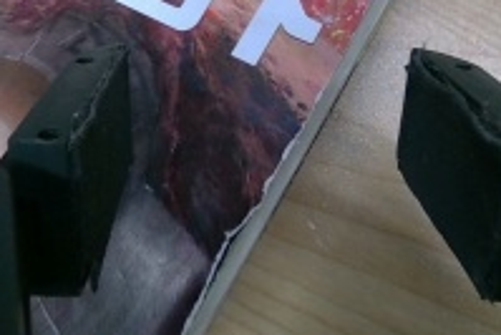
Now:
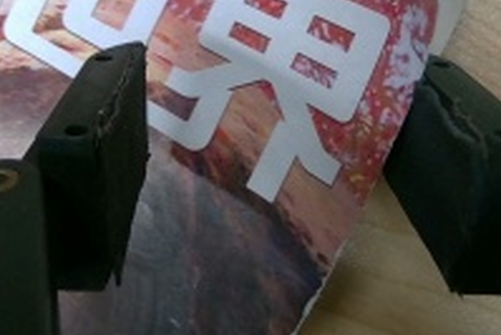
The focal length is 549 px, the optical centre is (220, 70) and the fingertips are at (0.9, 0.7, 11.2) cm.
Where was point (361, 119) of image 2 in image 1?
out of view
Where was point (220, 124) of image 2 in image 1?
[210, 6]
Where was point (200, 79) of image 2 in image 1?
out of view
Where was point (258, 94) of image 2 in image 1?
out of view
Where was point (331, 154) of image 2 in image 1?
[313, 18]
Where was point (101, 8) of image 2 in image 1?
out of view
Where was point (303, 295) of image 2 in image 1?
[281, 143]
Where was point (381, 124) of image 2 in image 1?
out of view
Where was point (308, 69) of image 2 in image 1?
out of view
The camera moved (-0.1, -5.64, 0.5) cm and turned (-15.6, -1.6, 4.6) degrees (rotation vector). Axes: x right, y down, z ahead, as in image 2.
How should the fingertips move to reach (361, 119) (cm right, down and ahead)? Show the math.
Same point in image 1: out of view, so can't triangulate
Estimated depth ≈ 8.8 cm
Right of the camera = (x - centre x) * depth / focal length = (361 - 220) * 8.8 / 549 = 2.3 cm
Down from the camera = (y - centre y) * depth / focal length = (119 - 70) * 8.8 / 549 = 0.8 cm
From the fingertips = (right, down, depth) - fingertips = (2.3, 0.8, 8.8) - (0.9, 0.7, 11.2) = (1.4, 0.1, -2.4) cm
Is that point where the fingertips would close? yes
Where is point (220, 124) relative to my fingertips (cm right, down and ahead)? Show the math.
Same point in image 1: (210, 6)
Lens distortion: small
Without the rotation = (210, 6) rotated by (15.6, 1.6, -4.6) degrees = (213, -154)
Shift in y = -154 - 124 = -278 px
Pixels from centre = -154 - 70 = -224 px
Depth = (focal length * move down - pixels from centre * move ahead) / shift = (549 * (-5.64) - (-224) * 0.5) / (-278) = (-3096.36 - (-112)) / (-278) = -2984.36 / (-278) = 10.7 cm
Right of the camera = (x - centre x) * depth / focal length = (220 - 220) * 10.7 / 549 = 0.0 cm
Down from the camera = (y - centre y) * depth / focal length = (124 - 70) * 10.7 / 549 = 1.1 cm
From the fingertips = (right, down, depth) - fingertips = (0.0, 1.1, 10.7) - (0.9, 0.7, 11.2) = (-0.9, 0.4, -0.5) cm
Is that point where the fingertips would close? yes
